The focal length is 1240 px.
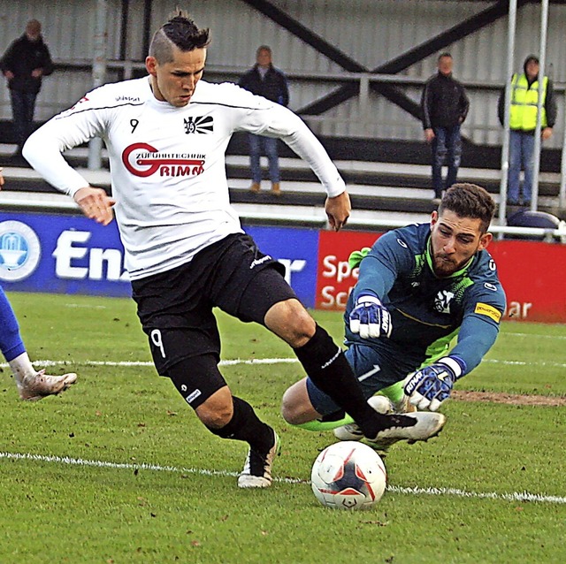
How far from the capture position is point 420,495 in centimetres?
553

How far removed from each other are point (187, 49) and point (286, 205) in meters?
16.0

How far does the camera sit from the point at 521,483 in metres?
5.90

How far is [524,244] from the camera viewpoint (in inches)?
619

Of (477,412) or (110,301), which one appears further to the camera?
(110,301)

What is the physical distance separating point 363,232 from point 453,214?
9.87 m

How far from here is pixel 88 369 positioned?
9.73m

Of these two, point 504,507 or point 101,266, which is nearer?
point 504,507

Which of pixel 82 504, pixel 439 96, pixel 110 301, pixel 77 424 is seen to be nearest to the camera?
pixel 82 504

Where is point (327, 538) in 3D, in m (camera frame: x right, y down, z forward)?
(0.17, 0.96, 4.62)

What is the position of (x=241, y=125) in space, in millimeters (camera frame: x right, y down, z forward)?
(-195, -740, 5879)

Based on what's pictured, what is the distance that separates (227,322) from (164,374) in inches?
353

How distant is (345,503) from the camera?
520 centimetres

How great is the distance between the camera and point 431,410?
5141 mm

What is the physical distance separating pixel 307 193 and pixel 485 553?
17.6 m

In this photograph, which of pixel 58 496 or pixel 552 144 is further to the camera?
pixel 552 144

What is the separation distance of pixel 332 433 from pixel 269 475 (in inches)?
64.5

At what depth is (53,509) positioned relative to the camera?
16.2 ft

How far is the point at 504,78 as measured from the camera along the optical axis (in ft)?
80.7

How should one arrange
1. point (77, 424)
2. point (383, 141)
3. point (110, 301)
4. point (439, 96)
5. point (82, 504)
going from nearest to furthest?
point (82, 504)
point (77, 424)
point (110, 301)
point (439, 96)
point (383, 141)

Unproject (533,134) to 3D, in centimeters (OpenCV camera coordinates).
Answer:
(405, -238, 2003)

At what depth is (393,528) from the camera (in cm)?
484

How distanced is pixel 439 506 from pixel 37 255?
11.7 m
